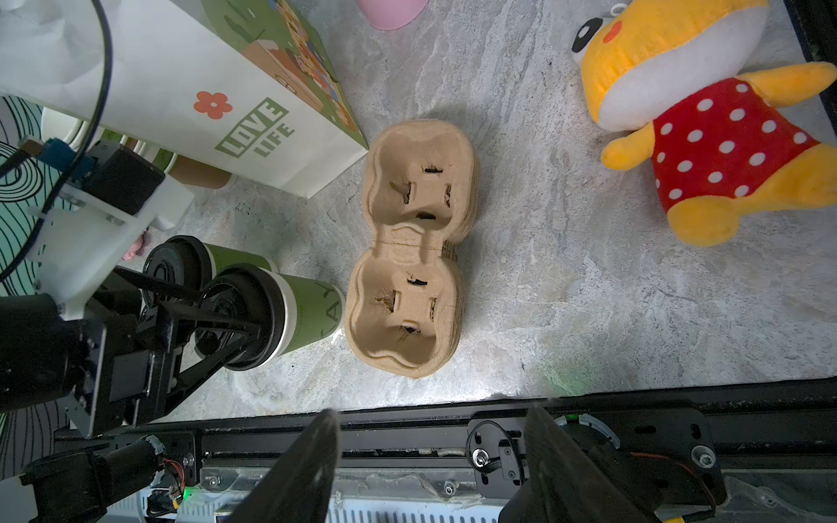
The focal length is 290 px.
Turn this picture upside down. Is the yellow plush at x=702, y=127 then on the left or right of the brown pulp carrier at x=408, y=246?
left
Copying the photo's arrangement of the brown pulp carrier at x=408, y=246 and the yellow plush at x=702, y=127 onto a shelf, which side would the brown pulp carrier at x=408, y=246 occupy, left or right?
left
